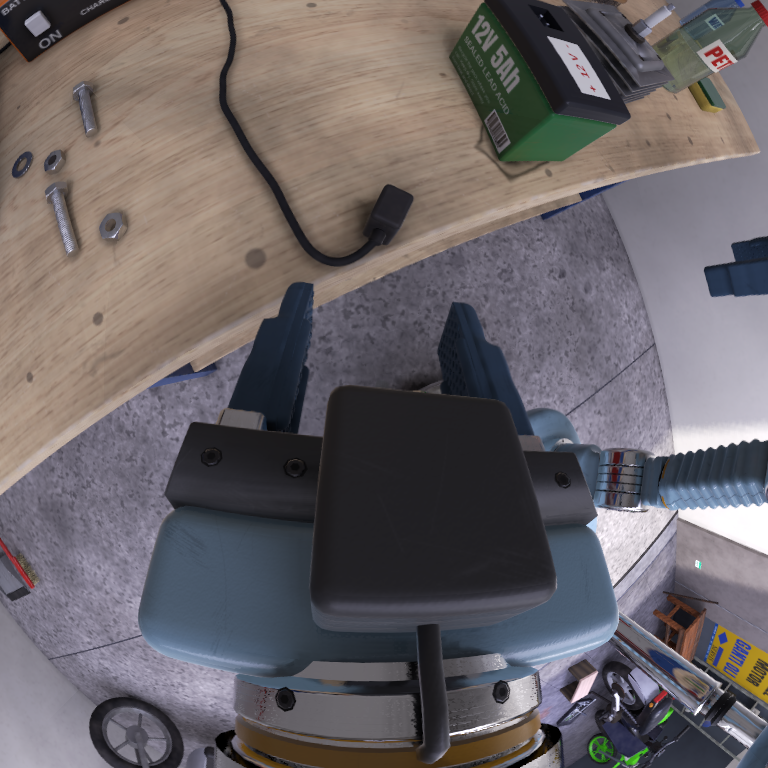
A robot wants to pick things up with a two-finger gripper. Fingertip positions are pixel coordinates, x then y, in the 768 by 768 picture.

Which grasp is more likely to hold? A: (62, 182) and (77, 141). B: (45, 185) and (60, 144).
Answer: B

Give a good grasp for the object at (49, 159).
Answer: [[40, 186], [74, 141]]

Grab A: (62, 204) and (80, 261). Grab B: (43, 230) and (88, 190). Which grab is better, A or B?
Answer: B

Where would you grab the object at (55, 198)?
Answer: [[50, 232], [84, 208]]

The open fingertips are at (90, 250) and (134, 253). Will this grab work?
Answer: No

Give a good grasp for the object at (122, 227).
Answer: [[98, 256], [134, 202]]

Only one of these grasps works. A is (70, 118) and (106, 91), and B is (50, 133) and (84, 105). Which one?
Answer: A

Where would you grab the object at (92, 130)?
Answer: [[72, 124], [105, 99]]

